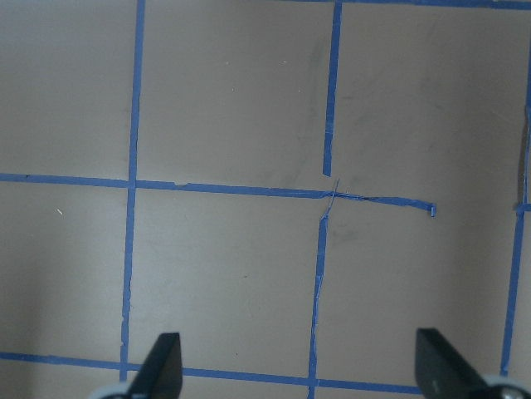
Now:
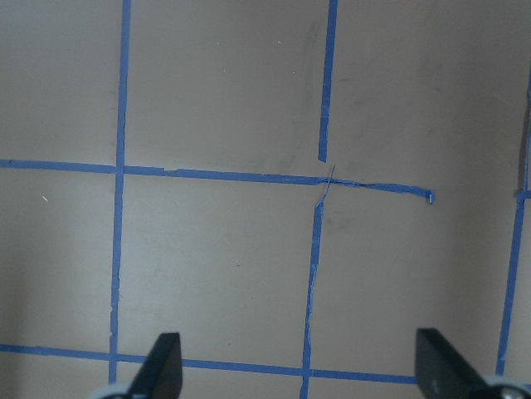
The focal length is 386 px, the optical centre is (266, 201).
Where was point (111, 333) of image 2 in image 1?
[122, 343]
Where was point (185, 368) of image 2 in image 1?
[194, 377]
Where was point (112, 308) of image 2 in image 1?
[123, 318]
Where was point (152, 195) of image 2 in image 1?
[162, 209]
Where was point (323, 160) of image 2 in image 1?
[328, 175]
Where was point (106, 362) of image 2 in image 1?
[117, 371]
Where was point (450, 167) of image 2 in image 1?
[451, 181]
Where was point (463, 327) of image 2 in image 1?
[466, 337]
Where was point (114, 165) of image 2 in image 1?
[126, 179]
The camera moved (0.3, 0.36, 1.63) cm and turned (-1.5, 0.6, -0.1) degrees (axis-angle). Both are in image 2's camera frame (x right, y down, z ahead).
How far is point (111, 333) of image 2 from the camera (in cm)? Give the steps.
Same point in image 1: (122, 343)
Lens distortion: small
Without the rotation = (122, 343) rotated by (1.5, -0.6, 0.1) degrees = (118, 332)
Parallax in x = 118 - 111 = 7 px, too small to triangulate
Depth: about 48.9 cm
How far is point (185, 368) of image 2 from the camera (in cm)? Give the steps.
Same point in image 1: (194, 377)
Lens distortion: small
Without the rotation = (194, 377) rotated by (1.5, -0.6, 0.1) degrees = (190, 365)
Parallax in x = 190 - 185 = 5 px, too small to triangulate
Depth: about 49.0 cm
